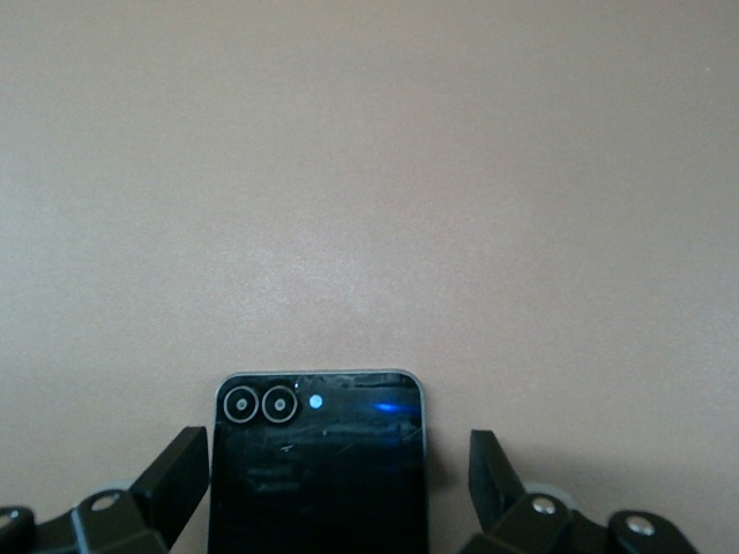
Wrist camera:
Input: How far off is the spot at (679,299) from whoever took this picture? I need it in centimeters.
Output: Approximately 16.6 centimeters.
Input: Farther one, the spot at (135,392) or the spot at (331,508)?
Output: The spot at (135,392).
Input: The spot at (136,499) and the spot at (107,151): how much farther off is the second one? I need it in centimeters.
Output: Depth difference is 8.6 centimeters.
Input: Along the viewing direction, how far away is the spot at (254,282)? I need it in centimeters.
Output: It's about 17.9 centimeters away.
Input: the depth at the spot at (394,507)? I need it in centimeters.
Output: 14.6 centimeters from the camera.
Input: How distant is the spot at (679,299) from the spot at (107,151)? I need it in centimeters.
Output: About 24.4 centimeters apart.
